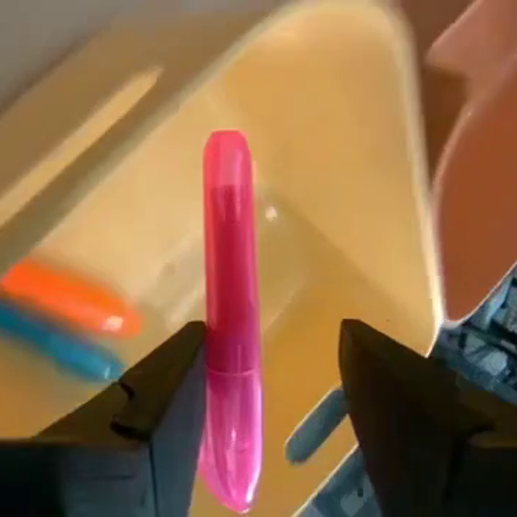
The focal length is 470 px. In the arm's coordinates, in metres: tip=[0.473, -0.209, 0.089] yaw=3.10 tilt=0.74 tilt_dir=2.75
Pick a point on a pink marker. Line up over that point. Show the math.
Pink marker: pixel (227, 316)
Going straight down, the gripper lands at: (100, 206)
Offset right in the picture ≈ -0.011 m (as if seen from straight overhead; perspective puts the point's pixel right of the landing spot)
Offset up in the picture ≈ 0.011 m (as if seen from straight overhead; perspective puts the point's pixel below the landing spot)
Picture right, in the arm's axes = (cos(yaw), sin(yaw)) = (cos(3.10), sin(3.10)) = (-0.999, 0.042)
Picture up, in the arm's axes = (-sin(yaw), cos(yaw)) = (-0.042, -0.999)
Move = offset right × picture right + offset up × picture up = -0.011 × (-0.999, 0.042) + 0.011 × (-0.042, -0.999) = (0.011, -0.011) m
Target = tip + move = (0.473, -0.209) + (0.011, -0.011) = (0.484, -0.220) m
Length of the move = √(0.011² + (-0.011)²) = 0.016 m
Lined up to begin with (within 0.02 m)? 0.016 < 0.02, so yes
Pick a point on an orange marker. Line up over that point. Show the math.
Orange marker: pixel (61, 299)
Going straight down, the gripper lands at: (100, 206)
Offset right in the picture ≈ -0.023 m
Offset up in the picture ≈ -0.027 m
Picture right, in the arm's axes = (cos(yaw), sin(yaw)) = (cos(3.10), sin(3.10)) = (-0.999, 0.042)
Picture up, in the arm's axes = (-sin(yaw), cos(yaw)) = (-0.042, -0.999)
Move = offset right × picture right + offset up × picture up = -0.023 × (-0.999, 0.042) + (-0.027) × (-0.042, -0.999) = (0.024, 0.026) m
Target = tip + move = (0.473, -0.209) + (0.024, 0.026) = (0.497, -0.183) m
Length of the move = √(0.024² + 0.026²) = 0.035 m
Lined up to begin with (within 0.02 m)? 0.035 ≥ 0.02, so no
